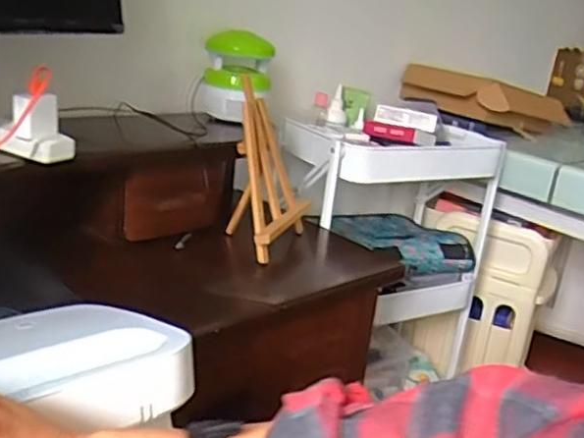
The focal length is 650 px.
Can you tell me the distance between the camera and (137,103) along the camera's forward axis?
4.783 ft

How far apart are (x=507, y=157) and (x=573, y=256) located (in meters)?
0.692

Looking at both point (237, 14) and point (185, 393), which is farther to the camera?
point (237, 14)

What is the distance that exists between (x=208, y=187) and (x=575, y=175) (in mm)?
768

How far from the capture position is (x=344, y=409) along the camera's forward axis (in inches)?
14.14

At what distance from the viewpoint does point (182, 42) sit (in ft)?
4.374

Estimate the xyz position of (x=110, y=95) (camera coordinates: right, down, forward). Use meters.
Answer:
(-0.395, -0.268, 1.428)

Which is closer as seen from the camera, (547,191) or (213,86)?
(213,86)

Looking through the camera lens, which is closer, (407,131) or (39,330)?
(39,330)

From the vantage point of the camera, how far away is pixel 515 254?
1647 mm

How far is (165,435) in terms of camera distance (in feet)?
1.215

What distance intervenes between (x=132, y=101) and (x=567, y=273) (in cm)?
135.7

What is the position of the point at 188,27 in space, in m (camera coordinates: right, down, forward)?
(-0.205, -0.379, 1.301)

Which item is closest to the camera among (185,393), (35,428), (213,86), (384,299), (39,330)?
(35,428)

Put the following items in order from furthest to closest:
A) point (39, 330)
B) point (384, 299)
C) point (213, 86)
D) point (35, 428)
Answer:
point (384, 299) > point (213, 86) > point (39, 330) > point (35, 428)

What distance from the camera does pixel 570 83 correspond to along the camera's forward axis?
209.6 centimetres

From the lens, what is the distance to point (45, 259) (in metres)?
0.886

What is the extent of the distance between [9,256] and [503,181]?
1035 mm

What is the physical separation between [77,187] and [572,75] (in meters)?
1.749

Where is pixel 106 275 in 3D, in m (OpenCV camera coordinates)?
(-0.259, 0.079, 0.919)

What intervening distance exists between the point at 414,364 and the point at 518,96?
70.8cm

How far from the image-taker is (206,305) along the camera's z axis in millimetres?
905

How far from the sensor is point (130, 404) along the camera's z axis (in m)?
0.468
